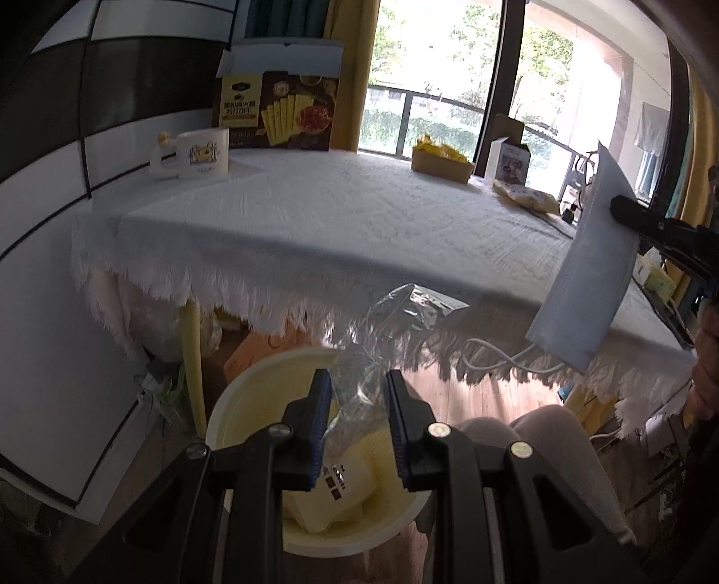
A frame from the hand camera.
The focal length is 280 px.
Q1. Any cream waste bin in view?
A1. Yes

